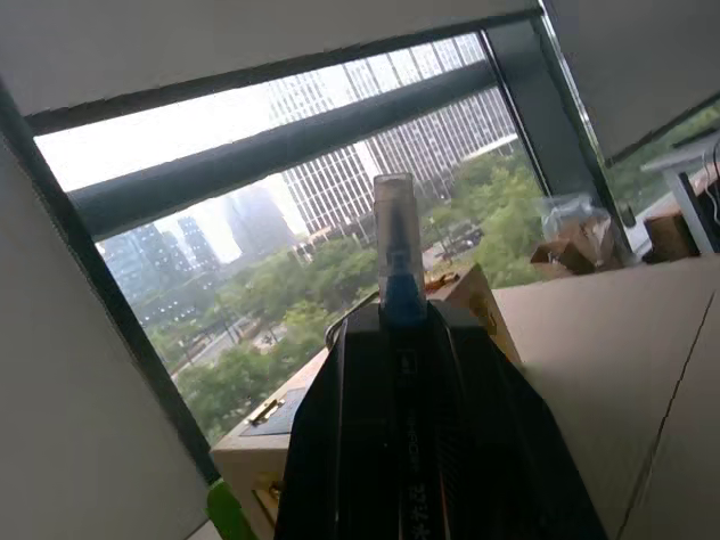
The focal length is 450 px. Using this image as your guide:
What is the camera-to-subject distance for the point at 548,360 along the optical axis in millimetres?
448

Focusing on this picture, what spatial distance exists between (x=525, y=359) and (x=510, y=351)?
2.3cm

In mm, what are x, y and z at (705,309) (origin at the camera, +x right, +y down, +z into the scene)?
(325, 37, 415)

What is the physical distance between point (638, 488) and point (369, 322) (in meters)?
0.275

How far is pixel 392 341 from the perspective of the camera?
83 mm

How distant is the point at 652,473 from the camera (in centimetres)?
27.2

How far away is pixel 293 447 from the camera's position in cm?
6.4

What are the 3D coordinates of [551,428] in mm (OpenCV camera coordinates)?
(28, 23, 64)

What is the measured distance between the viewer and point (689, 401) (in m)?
0.316

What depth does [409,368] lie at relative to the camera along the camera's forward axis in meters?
0.081

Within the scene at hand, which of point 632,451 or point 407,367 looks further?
point 632,451

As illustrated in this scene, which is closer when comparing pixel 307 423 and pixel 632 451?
pixel 307 423

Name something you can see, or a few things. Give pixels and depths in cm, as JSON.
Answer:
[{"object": "blue pen", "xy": [397, 272], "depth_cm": 8.8}]

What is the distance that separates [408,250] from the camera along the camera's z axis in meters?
0.088

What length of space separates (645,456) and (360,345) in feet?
0.987

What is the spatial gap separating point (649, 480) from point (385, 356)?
0.930ft

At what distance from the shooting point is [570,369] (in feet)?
1.362
